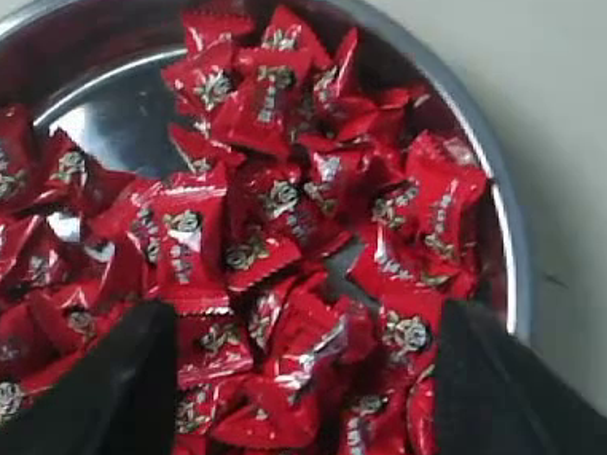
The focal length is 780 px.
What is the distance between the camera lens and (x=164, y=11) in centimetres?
29.7

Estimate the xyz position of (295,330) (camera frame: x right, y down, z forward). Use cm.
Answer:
(-0.3, 3.3, 25.5)

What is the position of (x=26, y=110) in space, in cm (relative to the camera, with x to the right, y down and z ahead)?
(-10.8, -4.6, 30.5)

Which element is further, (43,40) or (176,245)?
(43,40)

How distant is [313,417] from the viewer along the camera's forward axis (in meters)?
0.245

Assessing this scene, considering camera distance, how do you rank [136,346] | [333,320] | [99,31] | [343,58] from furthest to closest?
1. [99,31]
2. [343,58]
3. [333,320]
4. [136,346]

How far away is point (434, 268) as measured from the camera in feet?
0.886

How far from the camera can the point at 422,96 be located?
27.3cm

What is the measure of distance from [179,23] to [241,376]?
0.137m

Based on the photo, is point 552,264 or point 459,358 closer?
point 459,358

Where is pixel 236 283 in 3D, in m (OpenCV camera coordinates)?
(-0.022, 0.019, 0.265)

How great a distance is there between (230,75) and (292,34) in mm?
28

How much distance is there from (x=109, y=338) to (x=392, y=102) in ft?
0.639

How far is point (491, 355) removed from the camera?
9.9 centimetres

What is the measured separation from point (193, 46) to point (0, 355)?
0.423 feet

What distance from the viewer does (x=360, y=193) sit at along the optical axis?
0.280m

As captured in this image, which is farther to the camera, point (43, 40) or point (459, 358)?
point (43, 40)

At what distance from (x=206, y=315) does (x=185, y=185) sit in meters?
0.047

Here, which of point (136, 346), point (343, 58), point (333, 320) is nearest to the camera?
point (136, 346)

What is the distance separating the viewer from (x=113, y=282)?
27.5cm

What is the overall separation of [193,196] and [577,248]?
137 mm

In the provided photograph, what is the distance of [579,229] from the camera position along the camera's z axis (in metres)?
0.284

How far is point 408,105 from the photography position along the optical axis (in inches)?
11.00
